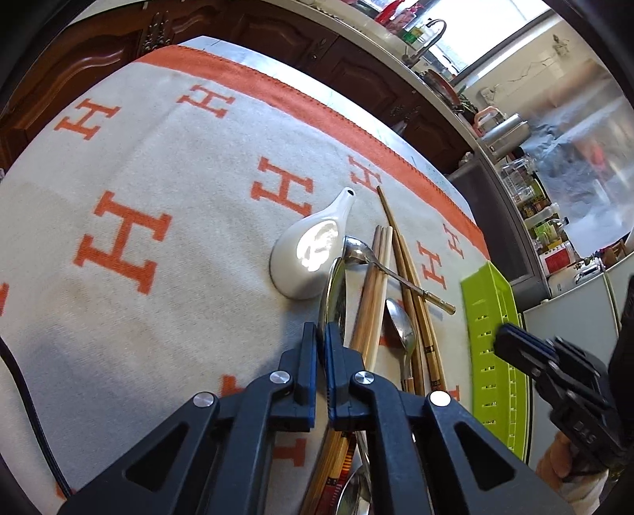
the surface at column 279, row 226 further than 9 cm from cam yes
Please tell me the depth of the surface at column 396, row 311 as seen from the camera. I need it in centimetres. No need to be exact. 17 cm
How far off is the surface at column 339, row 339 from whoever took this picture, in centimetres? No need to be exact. 11 cm
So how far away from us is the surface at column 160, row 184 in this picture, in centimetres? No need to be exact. 11 cm
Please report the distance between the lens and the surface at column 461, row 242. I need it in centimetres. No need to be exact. 33 cm
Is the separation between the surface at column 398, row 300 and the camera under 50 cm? yes
